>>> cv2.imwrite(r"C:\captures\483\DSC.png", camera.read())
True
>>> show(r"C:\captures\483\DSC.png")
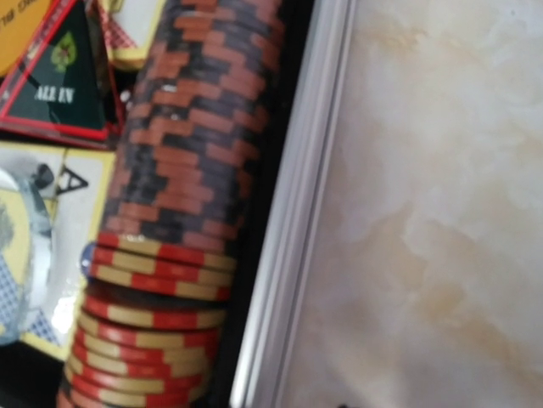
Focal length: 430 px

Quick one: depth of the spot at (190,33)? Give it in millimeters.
Roughly 100 mm from the viewpoint.
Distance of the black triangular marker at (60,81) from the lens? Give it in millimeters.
About 136 mm from the camera.
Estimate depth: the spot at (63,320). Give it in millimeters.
It's about 119 mm away.
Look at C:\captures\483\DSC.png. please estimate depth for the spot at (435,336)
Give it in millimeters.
Somewhere near 109 mm.
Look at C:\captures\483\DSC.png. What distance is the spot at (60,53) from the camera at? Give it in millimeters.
That's 137 mm.
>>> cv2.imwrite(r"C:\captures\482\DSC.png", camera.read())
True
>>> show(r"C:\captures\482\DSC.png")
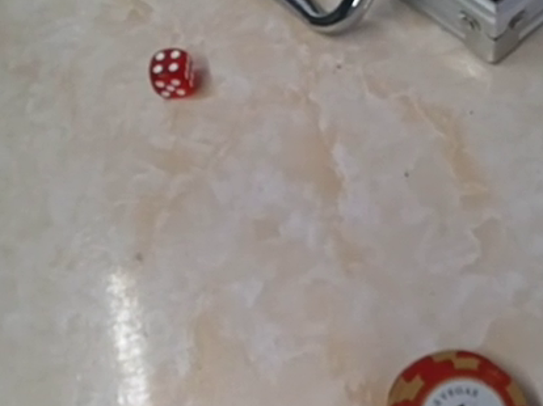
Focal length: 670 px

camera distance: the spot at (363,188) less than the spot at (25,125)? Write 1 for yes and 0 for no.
1
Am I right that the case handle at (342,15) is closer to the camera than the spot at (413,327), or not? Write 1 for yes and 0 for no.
0
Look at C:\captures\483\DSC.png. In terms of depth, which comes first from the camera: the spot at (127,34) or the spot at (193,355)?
The spot at (193,355) is closer.
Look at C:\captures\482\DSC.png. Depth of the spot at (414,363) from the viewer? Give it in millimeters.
Depth: 205 mm.
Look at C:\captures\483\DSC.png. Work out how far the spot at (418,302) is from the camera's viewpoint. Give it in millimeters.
That's 113 mm.
